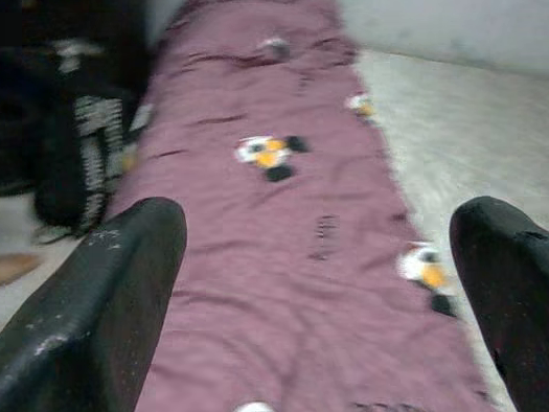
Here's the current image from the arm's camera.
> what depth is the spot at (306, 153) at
75.7 centimetres.
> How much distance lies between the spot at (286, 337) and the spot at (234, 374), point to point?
7.1 centimetres.
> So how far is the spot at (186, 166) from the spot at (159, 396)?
37.6 centimetres.
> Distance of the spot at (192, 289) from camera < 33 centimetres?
No.
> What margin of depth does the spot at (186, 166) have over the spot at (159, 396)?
28.8 centimetres.
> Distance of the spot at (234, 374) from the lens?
42.3 centimetres.
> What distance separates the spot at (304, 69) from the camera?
100.1 centimetres.
